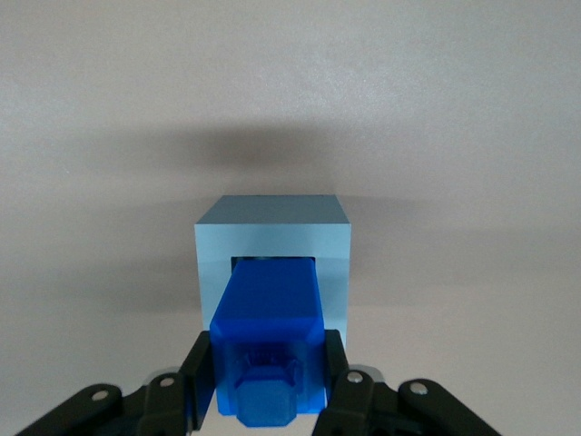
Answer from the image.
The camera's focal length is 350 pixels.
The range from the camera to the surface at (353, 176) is 10.8 inches.
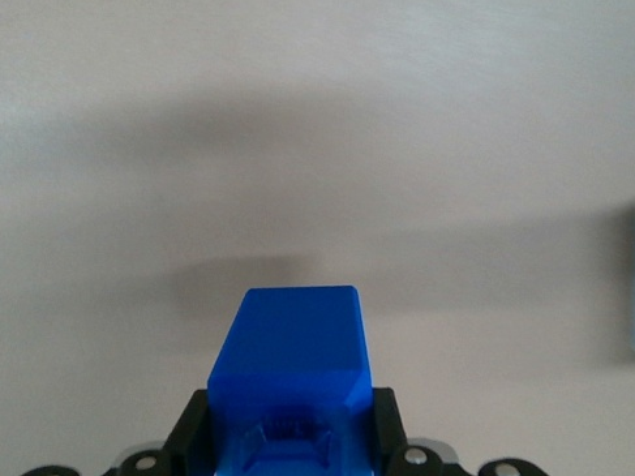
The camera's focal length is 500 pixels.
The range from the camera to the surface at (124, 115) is 10.1 inches.
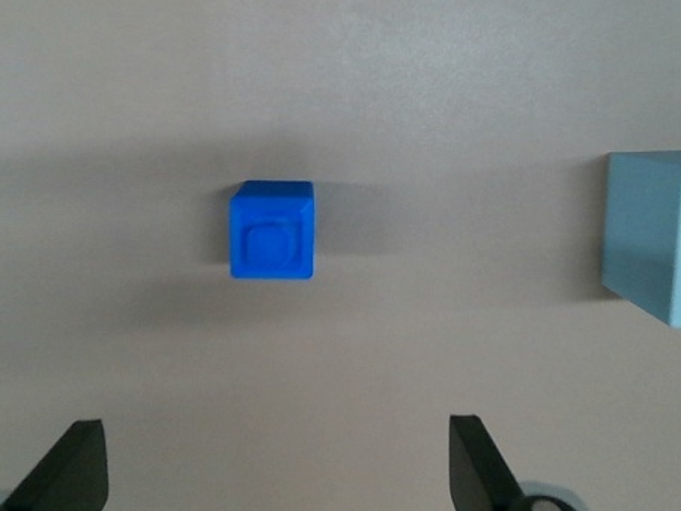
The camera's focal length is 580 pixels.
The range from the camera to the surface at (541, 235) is 15.6 inches.
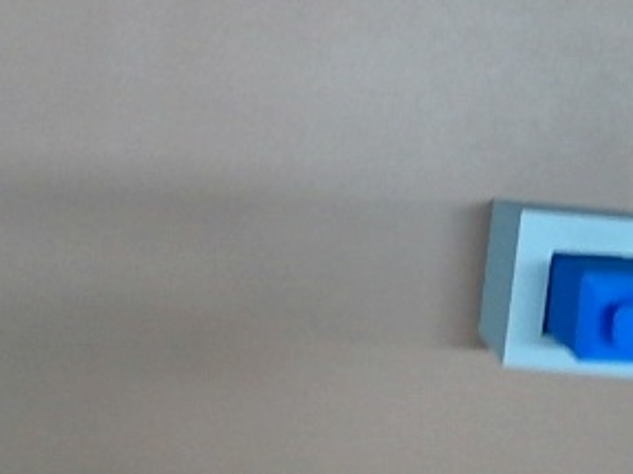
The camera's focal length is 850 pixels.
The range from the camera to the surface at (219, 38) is 21.4 inches.
